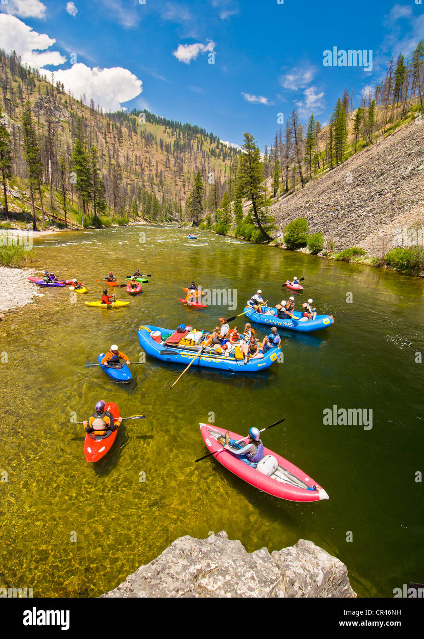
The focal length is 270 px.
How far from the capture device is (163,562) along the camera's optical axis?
4.39 m

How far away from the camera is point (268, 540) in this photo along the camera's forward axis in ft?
19.9

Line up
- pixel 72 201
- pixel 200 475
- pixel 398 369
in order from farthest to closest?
pixel 72 201 → pixel 398 369 → pixel 200 475

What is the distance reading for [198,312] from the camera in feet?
62.8

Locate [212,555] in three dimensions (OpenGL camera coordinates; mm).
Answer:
(12, -4000, -4574)

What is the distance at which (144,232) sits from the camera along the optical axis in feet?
239

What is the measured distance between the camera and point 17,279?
854 inches

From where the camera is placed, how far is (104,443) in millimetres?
7910

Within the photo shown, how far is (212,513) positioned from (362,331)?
14118 mm

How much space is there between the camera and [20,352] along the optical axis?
12414 millimetres

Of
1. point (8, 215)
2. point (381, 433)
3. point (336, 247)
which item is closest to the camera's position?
point (381, 433)

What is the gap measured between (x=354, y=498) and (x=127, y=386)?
27.9ft

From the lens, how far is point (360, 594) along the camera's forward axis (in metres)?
5.21

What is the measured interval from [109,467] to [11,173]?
63.1 meters

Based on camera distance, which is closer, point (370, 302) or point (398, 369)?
point (398, 369)

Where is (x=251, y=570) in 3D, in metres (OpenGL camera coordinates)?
(0.62, -3.92, -4.21)

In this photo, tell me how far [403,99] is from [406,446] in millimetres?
90793

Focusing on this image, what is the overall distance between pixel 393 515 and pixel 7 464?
10.1 meters

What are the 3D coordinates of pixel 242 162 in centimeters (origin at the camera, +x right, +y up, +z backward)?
(587, 3071, -5266)

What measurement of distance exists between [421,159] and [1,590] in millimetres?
53377

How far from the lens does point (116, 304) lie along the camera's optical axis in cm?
1880

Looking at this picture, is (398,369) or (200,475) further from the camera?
(398,369)
